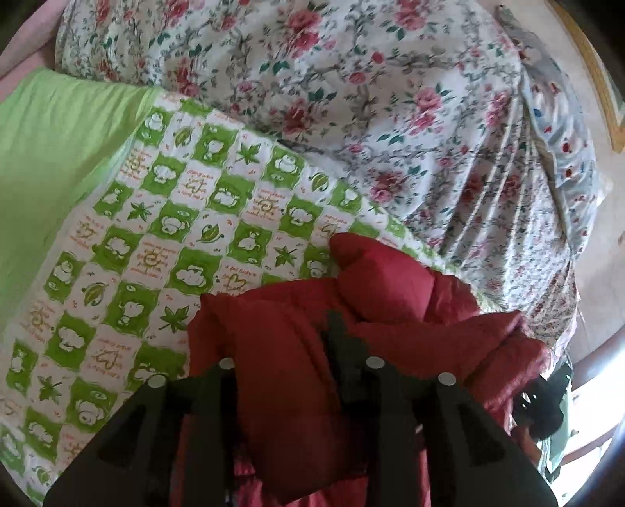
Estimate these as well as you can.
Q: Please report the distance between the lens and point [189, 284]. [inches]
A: About 7.8 in.
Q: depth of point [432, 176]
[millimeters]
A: About 256 mm.
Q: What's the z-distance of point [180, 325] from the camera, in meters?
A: About 0.178 m.
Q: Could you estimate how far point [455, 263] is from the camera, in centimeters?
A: About 37.8 cm.
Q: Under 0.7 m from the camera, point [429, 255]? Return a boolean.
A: True
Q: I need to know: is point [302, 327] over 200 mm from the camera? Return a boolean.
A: False
